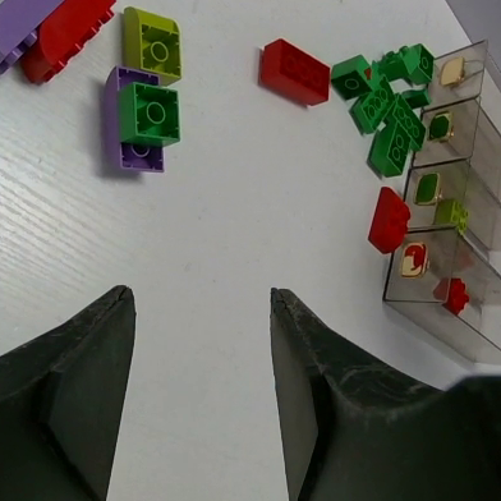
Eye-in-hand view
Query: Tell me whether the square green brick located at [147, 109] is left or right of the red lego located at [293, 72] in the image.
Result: Left.
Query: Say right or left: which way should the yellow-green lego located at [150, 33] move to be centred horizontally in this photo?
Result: Right.
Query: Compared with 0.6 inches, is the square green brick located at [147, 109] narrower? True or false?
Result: False.
